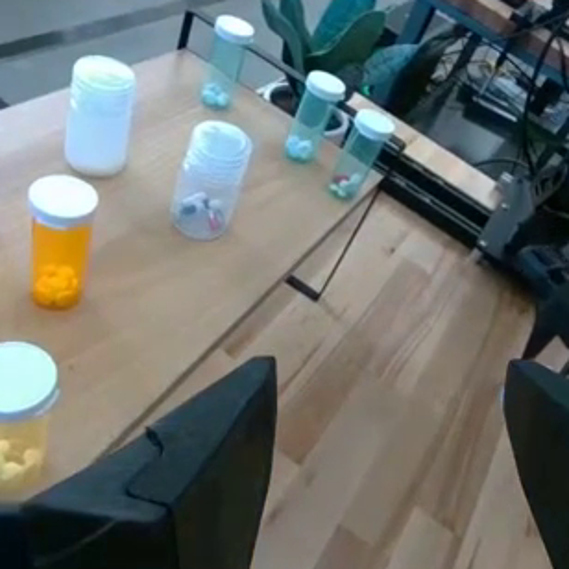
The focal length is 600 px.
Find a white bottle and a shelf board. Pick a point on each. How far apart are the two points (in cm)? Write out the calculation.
White bottle: pixel (98, 113), depth ≈ 32.6 cm
Shelf board: pixel (152, 298), depth ≈ 30.3 cm
Difference across the image ≈ 10.7 cm
Depth difference = 32.6 − 30.3 = 2.3 cm
Straight-line distance = √(difference across the image² + depth difference²) = √(10.7² + 2.3²) = 10.9 cm
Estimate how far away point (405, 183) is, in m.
0.737
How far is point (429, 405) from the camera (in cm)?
52.7
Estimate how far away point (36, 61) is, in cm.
207.1
